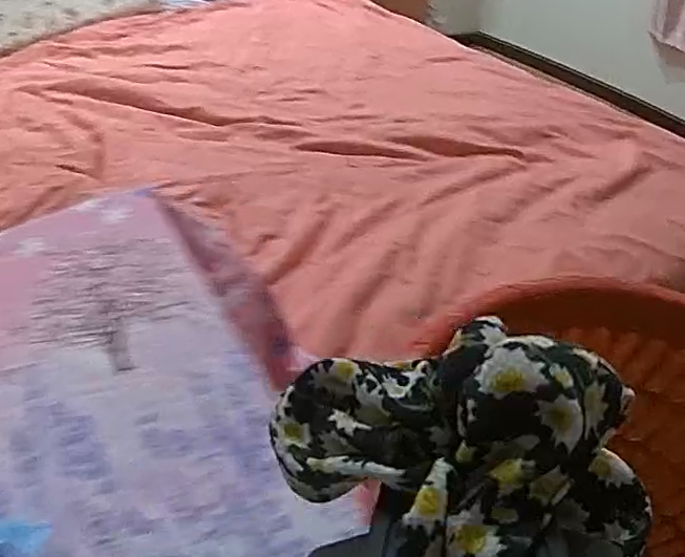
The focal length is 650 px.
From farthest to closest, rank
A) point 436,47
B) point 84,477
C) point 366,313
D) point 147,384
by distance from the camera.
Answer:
point 436,47, point 366,313, point 147,384, point 84,477

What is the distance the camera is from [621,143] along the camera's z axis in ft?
3.66

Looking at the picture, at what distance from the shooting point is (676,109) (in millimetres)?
2339

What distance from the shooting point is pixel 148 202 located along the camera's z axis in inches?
17.48

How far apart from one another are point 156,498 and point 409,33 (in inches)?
63.37

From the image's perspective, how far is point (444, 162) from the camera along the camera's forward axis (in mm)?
1058

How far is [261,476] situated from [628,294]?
0.25m

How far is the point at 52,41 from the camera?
167.0 centimetres

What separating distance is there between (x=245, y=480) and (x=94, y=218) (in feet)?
0.81

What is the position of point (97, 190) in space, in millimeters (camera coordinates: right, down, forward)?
(-397, -144, 978)

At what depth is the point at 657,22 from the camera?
2.20 metres

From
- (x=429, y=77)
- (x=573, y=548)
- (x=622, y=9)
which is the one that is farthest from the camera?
(x=622, y=9)

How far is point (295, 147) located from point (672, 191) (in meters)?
0.65

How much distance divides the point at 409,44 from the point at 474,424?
159.0 cm

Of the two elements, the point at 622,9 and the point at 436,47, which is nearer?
the point at 436,47

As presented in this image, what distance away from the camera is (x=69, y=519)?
242mm

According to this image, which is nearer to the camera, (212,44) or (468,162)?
(468,162)

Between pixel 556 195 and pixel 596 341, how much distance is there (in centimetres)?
61.0

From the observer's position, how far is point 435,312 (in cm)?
73.5

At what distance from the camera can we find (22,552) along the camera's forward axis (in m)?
0.21

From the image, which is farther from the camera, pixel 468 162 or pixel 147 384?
pixel 468 162

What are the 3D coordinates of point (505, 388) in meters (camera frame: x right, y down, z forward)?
(0.026, 0.018, 0.101)

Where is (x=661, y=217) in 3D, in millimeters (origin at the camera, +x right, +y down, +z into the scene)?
(489, -103, 912)
